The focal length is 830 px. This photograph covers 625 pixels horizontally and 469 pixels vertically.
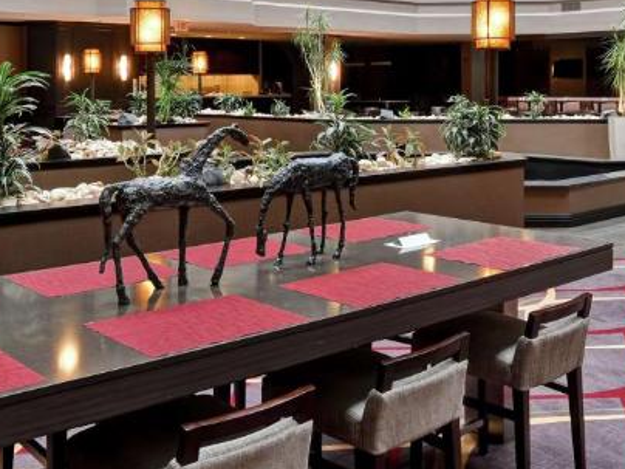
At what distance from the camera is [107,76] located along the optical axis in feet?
50.6

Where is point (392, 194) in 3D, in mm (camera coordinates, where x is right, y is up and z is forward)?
(596, 317, 6220)

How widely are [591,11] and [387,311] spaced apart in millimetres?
18075

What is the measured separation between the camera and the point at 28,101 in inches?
180

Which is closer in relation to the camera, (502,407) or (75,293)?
(75,293)

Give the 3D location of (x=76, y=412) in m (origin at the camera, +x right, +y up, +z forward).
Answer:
(-0.54, -0.40, 1.94)

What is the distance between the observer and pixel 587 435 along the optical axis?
3934 mm

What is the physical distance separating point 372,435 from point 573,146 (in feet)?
36.4

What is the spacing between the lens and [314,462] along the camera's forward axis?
3.32m

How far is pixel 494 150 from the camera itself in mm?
7385

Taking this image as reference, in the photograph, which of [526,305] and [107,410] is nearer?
[107,410]

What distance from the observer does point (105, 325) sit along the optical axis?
2347 millimetres

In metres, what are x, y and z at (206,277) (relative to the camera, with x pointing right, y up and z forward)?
(-0.37, -0.14, 2.92)

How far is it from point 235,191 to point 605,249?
2472 mm

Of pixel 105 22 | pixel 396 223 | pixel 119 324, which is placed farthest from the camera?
pixel 105 22

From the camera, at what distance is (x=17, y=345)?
7.17 ft

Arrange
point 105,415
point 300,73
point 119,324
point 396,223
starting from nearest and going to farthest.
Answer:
1. point 105,415
2. point 119,324
3. point 396,223
4. point 300,73

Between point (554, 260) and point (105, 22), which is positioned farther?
point (105, 22)

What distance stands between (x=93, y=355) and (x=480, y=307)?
4.65 ft

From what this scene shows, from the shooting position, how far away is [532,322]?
9.97 feet

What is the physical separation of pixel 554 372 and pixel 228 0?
44.2 feet

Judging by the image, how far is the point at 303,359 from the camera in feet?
7.90

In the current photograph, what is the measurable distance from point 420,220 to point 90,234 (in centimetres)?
184
